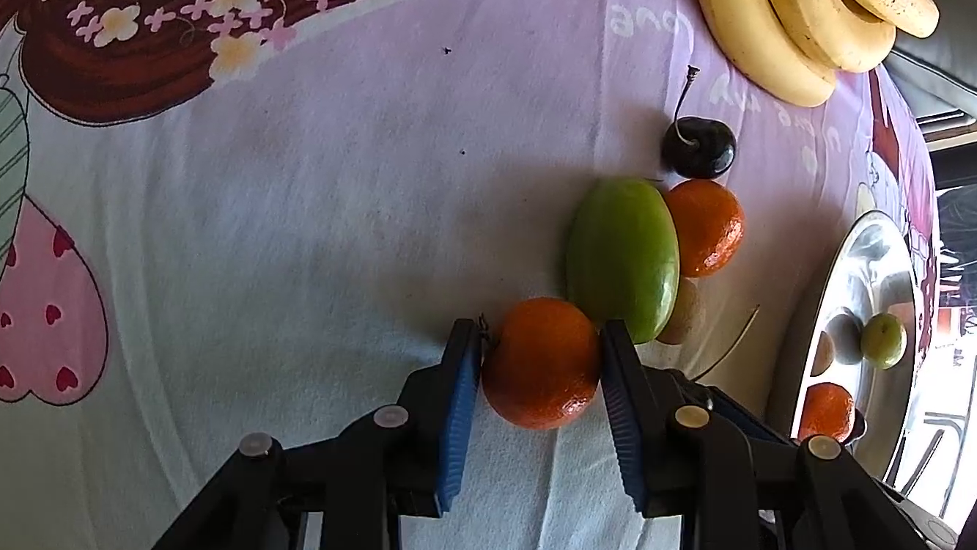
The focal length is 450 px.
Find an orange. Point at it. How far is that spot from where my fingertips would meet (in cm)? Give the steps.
Where the fingertips would meet: pixel (534, 335), depth ≈ 13.1 cm
Orange: pixel (539, 378), depth ≈ 11.0 cm
Forward = object depth - fingertip depth = 11.0 - 13.1 = -2.1 cm
Right of the fingertips ≈ 0.1 cm
Down from the fingertips ≈ 0.6 cm
Distance = sqrt(forward^2 + right^2 + down^2) = sqrt((-2.1)^2 + 0.1^2 + 0.6^2) = 2.2 cm
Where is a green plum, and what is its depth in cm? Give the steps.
Pixel: (620, 251)
Edge pixels: (566, 261), (679, 261)
Span in the image = 679 - 566 = 113 px
Actual span ≈ 3.5 cm
Distance from the camera = focal length * actual span / span in the image = 450 * 3.5 / 113 = 13.9 cm
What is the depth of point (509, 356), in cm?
11.4
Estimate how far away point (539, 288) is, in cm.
14.3
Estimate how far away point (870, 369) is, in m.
0.28
